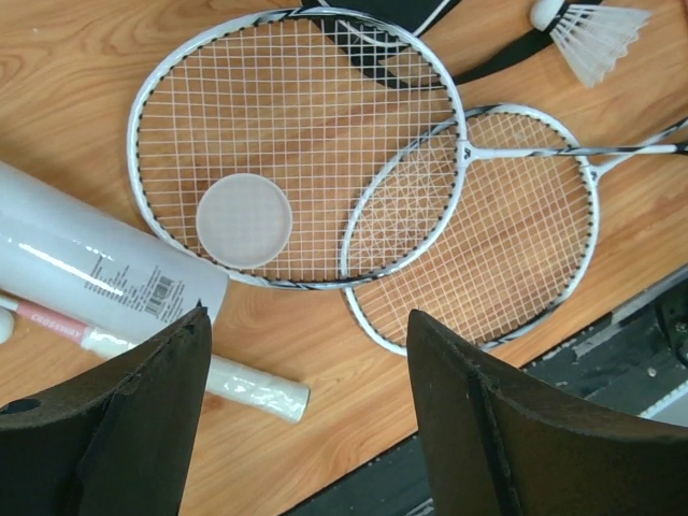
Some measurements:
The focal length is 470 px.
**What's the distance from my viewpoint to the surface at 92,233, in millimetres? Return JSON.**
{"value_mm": 250}

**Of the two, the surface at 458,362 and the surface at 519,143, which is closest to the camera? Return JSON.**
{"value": "surface at 458,362"}

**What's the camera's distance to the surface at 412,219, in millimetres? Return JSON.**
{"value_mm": 377}

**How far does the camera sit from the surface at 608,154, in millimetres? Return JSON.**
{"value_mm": 420}

